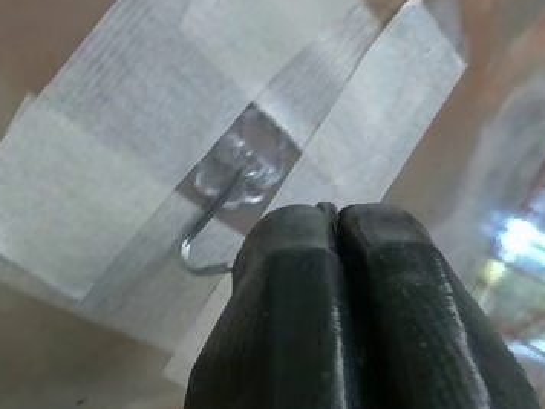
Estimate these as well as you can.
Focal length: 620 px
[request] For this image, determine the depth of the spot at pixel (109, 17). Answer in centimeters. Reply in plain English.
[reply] In camera coordinates, the spot at pixel (109, 17) has a depth of 9.3 cm.
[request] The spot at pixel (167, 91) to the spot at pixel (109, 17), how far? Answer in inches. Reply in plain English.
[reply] A string stretched from the spot at pixel (167, 91) to the spot at pixel (109, 17) would measure 0.6 in.
